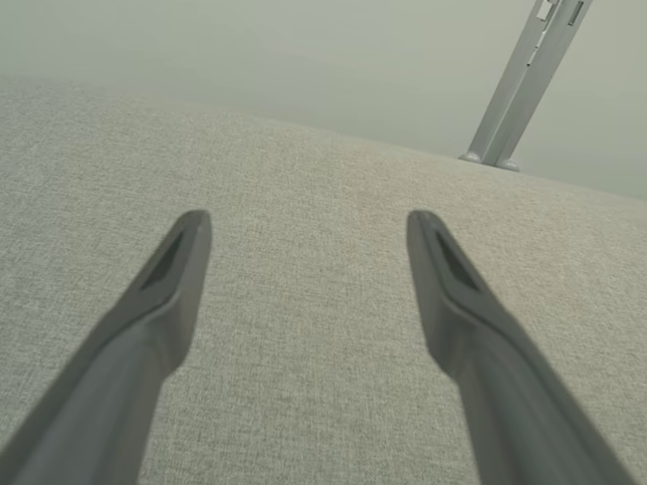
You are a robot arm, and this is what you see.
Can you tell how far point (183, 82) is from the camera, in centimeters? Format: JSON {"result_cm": 72.1}
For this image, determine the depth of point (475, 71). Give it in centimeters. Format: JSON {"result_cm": 72.4}
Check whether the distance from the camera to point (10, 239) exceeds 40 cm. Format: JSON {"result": false}
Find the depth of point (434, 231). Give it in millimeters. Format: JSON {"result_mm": 96}
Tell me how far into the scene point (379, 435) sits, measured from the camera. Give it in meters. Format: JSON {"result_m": 0.218}
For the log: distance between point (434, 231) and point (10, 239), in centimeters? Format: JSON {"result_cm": 24.3}
